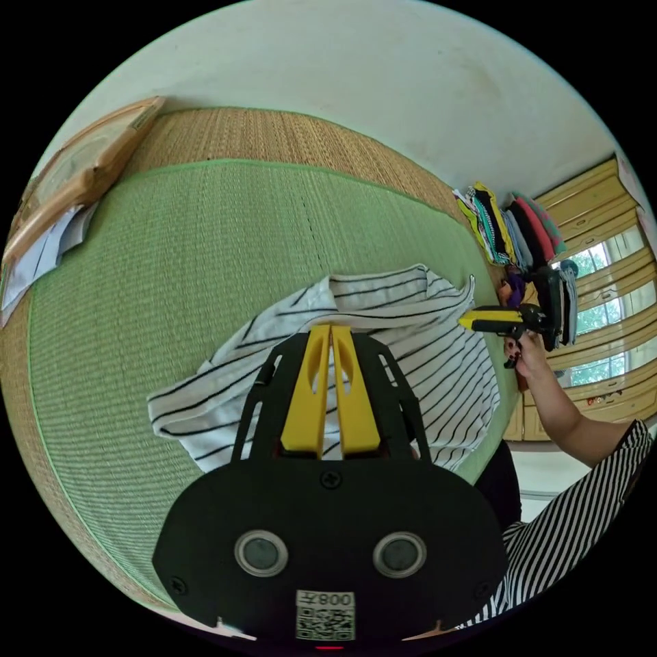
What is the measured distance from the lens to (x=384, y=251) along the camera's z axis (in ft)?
1.109

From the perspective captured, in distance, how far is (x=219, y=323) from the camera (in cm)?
19.6

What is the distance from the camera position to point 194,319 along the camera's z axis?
0.608ft

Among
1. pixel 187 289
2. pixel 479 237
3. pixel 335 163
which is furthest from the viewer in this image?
pixel 479 237

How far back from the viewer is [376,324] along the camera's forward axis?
0.275 m

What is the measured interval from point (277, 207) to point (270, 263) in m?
0.105

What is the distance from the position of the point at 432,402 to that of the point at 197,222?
1.485 feet

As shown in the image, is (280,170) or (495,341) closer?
(280,170)

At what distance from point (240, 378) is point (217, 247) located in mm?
166

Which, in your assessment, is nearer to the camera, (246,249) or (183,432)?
(183,432)

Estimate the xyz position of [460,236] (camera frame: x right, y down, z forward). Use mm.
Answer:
(496, -373, 591)

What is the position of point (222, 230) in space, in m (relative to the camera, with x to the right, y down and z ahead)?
(-0.145, -0.136, 0.212)

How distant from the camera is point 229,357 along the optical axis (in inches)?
7.22

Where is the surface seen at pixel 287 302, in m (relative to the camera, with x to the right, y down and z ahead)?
(-0.052, -0.037, 0.226)

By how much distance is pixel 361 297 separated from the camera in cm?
27.6

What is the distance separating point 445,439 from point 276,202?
18.89 inches

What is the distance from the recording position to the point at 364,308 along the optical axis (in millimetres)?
275

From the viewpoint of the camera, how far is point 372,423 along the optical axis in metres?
0.069

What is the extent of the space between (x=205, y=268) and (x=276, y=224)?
120mm

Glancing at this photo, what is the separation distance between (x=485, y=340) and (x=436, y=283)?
289 millimetres

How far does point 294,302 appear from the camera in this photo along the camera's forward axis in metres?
0.230

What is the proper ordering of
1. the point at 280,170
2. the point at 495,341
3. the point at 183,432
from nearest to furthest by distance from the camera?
1. the point at 183,432
2. the point at 280,170
3. the point at 495,341

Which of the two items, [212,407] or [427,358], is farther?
[427,358]
